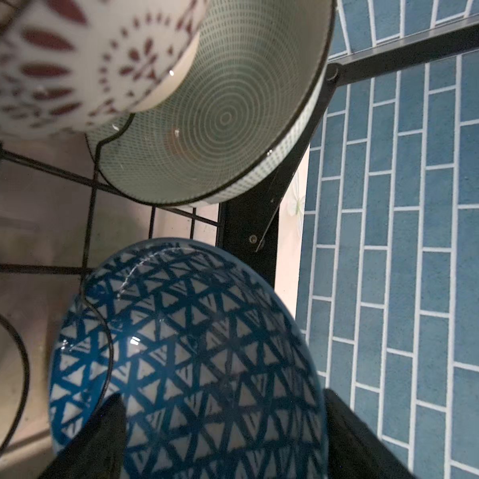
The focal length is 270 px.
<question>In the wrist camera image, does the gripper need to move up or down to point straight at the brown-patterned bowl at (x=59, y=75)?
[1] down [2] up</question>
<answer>2</answer>
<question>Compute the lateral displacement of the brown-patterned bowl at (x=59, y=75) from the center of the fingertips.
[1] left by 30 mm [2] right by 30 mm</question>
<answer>1</answer>
